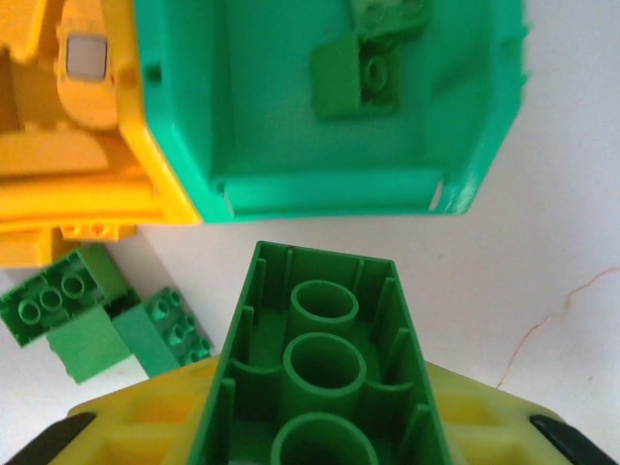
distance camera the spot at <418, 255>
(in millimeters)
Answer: approximately 209 millimeters
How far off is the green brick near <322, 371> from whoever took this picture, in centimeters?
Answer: approximately 8 centimeters
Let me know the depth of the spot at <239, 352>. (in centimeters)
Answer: approximately 8 centimeters
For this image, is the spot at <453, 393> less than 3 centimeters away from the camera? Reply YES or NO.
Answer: NO
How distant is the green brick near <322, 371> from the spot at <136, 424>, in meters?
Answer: approximately 0.04 meters
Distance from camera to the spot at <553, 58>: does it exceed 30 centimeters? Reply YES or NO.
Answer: NO
